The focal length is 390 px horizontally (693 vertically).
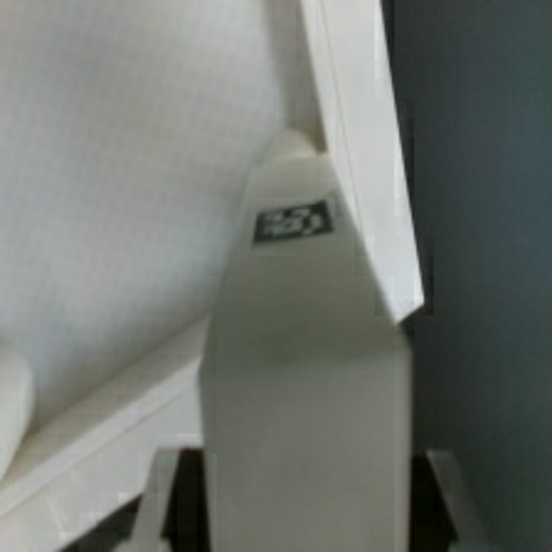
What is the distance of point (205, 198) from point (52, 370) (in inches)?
3.83

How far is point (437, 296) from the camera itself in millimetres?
208

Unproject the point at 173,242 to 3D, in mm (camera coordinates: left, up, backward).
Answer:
(53, 8, -193)

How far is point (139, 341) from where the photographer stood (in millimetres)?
203

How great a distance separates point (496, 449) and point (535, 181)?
0.301 ft

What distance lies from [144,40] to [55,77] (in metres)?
0.041

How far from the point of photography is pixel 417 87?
0.603 ft

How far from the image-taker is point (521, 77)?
0.606ft

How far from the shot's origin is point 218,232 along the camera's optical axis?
0.193 meters

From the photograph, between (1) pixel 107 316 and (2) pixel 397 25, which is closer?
(2) pixel 397 25

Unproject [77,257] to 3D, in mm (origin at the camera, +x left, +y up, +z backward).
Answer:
(100, 4, -193)

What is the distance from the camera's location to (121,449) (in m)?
0.187

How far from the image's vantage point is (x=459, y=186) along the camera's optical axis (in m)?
0.195

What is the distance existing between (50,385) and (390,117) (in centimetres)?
18.6

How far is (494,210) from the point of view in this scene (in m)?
0.199

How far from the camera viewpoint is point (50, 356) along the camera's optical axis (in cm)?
20.3

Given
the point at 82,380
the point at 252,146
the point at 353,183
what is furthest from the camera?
the point at 82,380

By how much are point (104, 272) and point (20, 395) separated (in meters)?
0.056

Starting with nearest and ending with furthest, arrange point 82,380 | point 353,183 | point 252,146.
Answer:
1. point 353,183
2. point 252,146
3. point 82,380

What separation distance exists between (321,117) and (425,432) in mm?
130

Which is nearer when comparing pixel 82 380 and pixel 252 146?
pixel 252 146

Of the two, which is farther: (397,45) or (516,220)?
(516,220)

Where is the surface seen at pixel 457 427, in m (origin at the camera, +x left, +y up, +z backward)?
(-0.103, -0.051, -0.227)
